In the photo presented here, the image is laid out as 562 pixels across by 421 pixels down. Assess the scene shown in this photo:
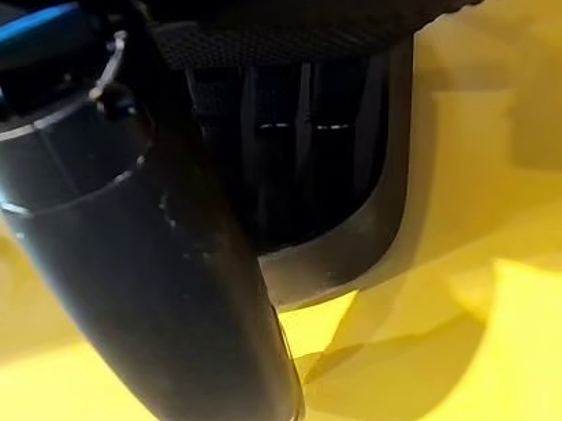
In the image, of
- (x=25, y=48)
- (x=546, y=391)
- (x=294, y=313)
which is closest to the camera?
(x=25, y=48)

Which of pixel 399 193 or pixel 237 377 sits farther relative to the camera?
pixel 399 193

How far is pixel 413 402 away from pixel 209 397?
68mm

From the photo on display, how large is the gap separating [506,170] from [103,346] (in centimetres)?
13.9

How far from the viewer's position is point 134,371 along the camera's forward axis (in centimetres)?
7.0

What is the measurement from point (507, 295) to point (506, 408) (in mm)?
31

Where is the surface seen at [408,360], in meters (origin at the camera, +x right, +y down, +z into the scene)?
(0.037, 0.044, 0.126)

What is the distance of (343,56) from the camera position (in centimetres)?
7.9

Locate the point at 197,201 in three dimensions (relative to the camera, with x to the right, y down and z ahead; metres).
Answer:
(-0.013, -0.001, 0.060)

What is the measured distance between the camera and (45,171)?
0.162 ft

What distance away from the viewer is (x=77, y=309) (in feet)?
0.201

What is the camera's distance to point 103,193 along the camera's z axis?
53 mm

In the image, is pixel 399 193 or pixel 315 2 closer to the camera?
pixel 315 2

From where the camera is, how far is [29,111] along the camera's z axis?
0.050 meters

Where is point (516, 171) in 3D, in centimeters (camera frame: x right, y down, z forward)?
(7.8, -1.3, 14.8)

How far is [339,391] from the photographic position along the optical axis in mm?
128

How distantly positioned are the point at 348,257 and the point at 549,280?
54mm

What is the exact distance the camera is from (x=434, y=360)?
0.124m

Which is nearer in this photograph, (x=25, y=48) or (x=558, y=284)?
(x=25, y=48)

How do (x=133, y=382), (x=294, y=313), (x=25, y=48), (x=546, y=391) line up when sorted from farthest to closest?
(x=294, y=313) → (x=546, y=391) → (x=133, y=382) → (x=25, y=48)

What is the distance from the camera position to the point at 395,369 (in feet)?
0.413
